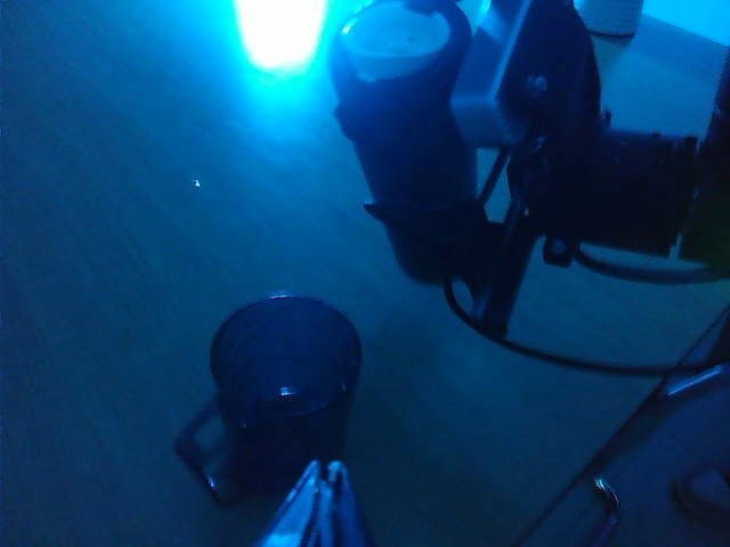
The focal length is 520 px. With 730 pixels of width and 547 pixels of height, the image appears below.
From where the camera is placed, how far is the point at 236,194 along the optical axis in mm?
510

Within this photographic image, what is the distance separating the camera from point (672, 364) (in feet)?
1.368

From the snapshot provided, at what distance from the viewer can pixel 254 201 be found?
1.661ft

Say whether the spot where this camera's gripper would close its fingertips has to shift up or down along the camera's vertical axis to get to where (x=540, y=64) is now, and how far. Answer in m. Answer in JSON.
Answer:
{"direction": "up", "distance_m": 0.114}

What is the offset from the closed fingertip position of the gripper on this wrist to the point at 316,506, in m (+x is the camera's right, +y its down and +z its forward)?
(-0.001, 0.001, -0.007)

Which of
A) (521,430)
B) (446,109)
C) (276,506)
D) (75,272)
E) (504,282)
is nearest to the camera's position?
(446,109)

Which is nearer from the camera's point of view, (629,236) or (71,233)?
(629,236)

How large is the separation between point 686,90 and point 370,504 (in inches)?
33.01

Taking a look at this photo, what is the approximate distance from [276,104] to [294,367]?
1.354 ft

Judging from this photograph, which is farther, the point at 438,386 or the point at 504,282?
the point at 438,386

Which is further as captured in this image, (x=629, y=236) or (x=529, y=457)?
(x=529, y=457)

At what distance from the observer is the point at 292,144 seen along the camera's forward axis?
1.916 ft

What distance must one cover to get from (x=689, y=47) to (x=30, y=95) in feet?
3.535

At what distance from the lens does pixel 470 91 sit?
0.603ft

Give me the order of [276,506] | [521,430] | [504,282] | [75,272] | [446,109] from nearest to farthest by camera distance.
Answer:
1. [446,109]
2. [504,282]
3. [276,506]
4. [521,430]
5. [75,272]

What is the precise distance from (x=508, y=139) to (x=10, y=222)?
1.464 ft

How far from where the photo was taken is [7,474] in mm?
303

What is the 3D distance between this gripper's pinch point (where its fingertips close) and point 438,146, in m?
0.170

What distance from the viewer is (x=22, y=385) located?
344 millimetres

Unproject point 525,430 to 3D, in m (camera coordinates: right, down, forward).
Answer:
(0.104, 0.108, 0.359)

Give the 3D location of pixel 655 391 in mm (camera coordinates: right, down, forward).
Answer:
(213, 89, 395)

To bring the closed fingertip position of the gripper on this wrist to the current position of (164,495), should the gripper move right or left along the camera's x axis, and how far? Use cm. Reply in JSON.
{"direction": "left", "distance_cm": 11.4}

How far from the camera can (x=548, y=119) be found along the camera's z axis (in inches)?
7.55

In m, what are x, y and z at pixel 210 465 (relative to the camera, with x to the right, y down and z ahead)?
(-0.097, 0.113, 0.307)

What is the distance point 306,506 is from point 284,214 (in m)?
0.432

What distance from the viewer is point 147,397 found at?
0.349m

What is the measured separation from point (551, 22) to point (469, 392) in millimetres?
257
